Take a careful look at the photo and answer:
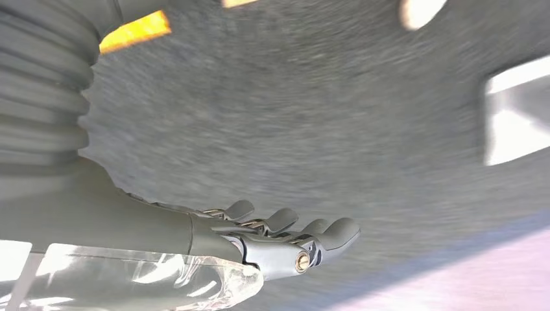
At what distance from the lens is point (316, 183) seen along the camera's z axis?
0.949 meters

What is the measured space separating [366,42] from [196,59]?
1.679ft

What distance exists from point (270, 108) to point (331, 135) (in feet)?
0.710

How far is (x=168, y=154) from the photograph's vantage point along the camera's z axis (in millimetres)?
897

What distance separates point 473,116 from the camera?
2.985 ft

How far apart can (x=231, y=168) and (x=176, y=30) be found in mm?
443

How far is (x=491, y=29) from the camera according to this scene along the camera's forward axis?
0.839 m

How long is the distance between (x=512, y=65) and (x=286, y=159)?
772 mm

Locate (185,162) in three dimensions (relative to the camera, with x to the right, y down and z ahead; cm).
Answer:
(-28.7, 1.0, 90.9)

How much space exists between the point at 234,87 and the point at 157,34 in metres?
0.261

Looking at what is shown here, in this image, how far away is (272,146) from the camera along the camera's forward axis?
0.914m

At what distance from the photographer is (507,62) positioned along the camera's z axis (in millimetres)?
869

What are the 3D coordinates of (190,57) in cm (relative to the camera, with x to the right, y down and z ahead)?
(-24.7, -30.1, 82.3)

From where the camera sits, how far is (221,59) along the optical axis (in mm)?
834

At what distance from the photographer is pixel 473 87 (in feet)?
2.889

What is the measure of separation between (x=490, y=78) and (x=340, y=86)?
0.481 meters

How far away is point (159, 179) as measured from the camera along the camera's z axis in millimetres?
918

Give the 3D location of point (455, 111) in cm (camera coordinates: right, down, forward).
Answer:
(58.9, -15.4, 89.7)
